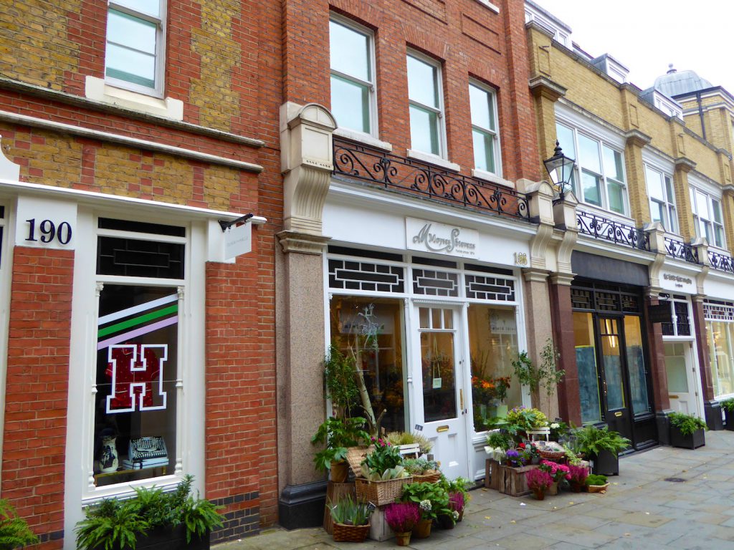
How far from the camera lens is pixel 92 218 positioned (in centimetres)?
545

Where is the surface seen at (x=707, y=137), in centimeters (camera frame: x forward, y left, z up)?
(1966, -1214, 492)

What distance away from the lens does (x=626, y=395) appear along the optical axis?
39.8 ft

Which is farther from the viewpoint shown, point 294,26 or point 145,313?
point 294,26

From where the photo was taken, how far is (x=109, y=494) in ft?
17.1

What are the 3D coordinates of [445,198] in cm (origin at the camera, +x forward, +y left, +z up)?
(866, -123, 120)

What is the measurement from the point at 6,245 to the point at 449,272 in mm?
5972

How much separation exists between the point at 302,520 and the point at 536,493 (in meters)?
3.49

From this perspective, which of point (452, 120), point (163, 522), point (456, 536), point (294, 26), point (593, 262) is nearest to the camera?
point (163, 522)

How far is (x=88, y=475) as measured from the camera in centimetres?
517

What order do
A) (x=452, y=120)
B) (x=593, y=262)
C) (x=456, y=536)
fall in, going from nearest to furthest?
(x=456, y=536) < (x=452, y=120) < (x=593, y=262)

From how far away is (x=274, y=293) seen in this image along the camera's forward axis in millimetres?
6652

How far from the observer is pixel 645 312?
13.2m

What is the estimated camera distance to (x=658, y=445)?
41.0ft

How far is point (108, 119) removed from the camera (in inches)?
219

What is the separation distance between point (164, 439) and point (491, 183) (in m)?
6.80

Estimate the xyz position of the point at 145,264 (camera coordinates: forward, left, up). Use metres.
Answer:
(5.82, 2.33, 0.11)

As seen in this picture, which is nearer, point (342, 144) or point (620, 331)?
point (342, 144)

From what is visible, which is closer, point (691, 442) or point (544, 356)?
point (544, 356)

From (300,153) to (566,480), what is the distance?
6.11 metres

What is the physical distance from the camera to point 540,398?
967cm

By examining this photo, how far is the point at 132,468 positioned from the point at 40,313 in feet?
5.89

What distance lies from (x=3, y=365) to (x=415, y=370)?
5.06 meters
